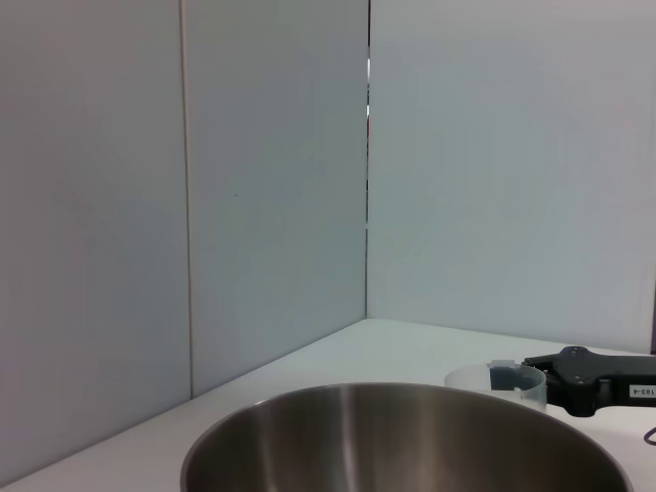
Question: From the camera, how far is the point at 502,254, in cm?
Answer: 88.4 centimetres.

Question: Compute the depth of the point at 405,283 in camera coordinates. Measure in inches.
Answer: 37.8 inches.

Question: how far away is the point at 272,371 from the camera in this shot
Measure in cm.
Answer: 72.0 centimetres.

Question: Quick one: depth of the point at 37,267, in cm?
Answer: 47.7 centimetres.

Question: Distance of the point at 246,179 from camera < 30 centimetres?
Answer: No.

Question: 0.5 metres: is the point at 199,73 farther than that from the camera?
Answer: Yes.

